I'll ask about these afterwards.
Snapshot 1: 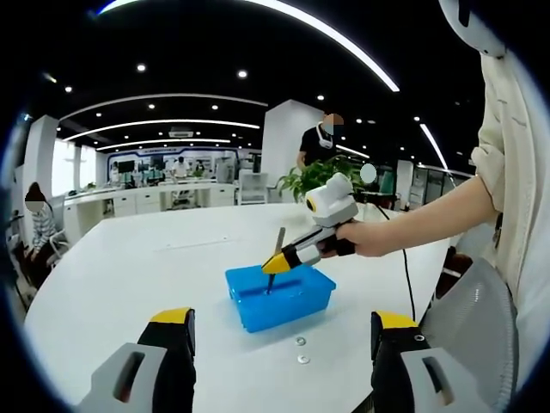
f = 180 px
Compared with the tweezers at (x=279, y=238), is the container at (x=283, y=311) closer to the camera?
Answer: yes
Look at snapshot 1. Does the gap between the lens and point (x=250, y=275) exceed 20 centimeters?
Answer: yes
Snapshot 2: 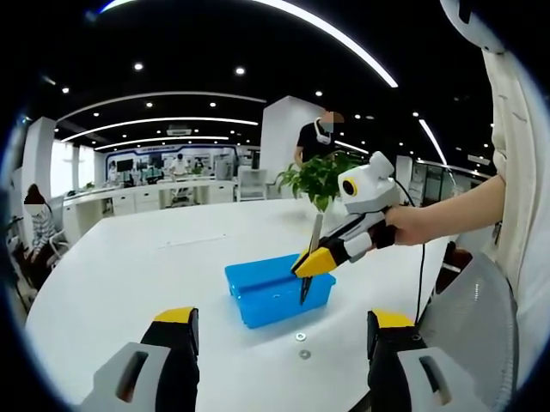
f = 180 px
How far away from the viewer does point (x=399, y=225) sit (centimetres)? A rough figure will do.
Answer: 21 centimeters
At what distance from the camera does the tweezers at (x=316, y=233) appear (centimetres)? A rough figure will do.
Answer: 23 centimeters
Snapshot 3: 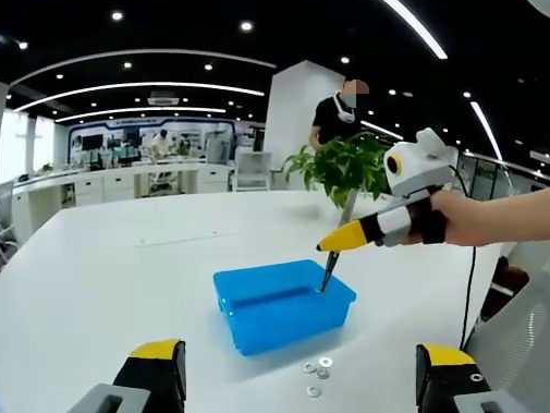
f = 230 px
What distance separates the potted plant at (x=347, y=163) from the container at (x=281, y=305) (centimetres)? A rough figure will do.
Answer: 51 centimeters
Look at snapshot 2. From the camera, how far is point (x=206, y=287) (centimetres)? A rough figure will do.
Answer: 32 centimeters
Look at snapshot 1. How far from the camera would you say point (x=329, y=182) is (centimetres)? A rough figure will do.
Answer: 27 centimeters
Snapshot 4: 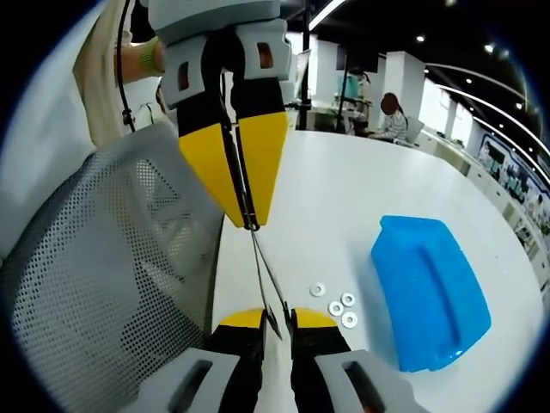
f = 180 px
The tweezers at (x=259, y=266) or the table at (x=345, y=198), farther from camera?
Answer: the table
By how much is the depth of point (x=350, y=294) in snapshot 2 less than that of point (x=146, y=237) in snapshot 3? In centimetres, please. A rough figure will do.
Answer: 21 centimeters
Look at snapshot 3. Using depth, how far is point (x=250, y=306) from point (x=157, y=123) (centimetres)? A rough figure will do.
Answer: 582 centimeters
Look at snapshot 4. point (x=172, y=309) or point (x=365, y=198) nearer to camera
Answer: point (x=172, y=309)
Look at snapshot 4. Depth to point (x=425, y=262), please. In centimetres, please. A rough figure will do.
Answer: 19 centimeters
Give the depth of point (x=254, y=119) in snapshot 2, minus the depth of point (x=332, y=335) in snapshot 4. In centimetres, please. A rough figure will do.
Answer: 450 centimeters
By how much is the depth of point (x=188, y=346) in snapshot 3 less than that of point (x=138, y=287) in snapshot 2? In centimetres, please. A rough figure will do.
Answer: 4 centimeters
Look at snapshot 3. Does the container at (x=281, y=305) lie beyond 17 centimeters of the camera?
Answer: yes
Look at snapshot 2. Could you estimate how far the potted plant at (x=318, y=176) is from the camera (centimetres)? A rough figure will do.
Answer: 73 centimeters
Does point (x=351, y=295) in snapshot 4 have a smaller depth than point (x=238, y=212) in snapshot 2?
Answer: yes
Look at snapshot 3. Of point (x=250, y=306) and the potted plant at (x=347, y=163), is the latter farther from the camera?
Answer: yes
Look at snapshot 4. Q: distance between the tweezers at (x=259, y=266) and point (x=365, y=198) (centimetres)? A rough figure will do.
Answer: 23 centimeters
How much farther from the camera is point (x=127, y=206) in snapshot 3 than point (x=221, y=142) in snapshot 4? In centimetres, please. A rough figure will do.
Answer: 76 centimeters
